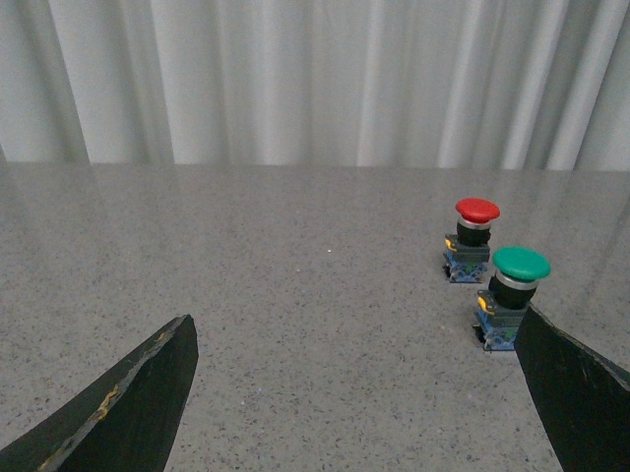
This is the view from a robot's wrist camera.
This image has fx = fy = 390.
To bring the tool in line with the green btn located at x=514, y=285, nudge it right.
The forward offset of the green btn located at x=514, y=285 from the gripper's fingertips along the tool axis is 14.4 centimeters.
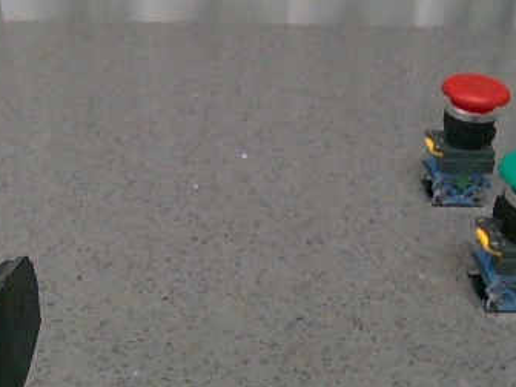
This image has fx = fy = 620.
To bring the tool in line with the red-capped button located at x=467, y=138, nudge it right.
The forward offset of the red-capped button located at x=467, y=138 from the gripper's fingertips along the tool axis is 23.5 centimeters.
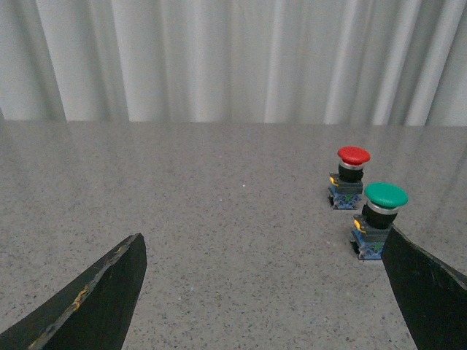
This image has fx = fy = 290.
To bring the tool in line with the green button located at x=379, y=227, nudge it right.
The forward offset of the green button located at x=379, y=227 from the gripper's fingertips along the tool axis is 14.6 centimeters.
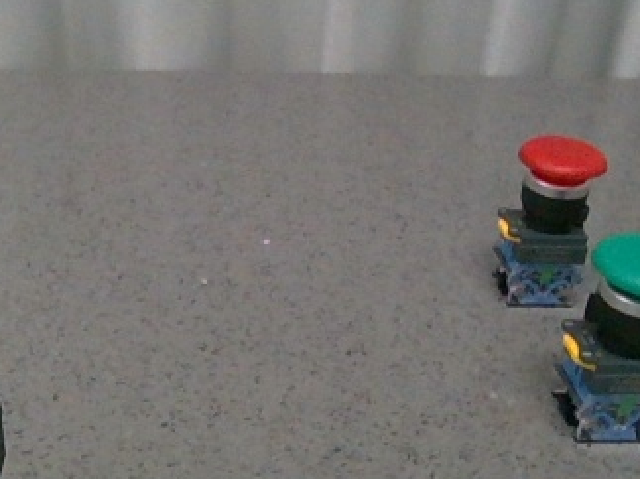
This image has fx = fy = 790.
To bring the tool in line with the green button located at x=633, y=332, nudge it right.
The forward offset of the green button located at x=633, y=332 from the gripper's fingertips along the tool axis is 14.4 centimeters.
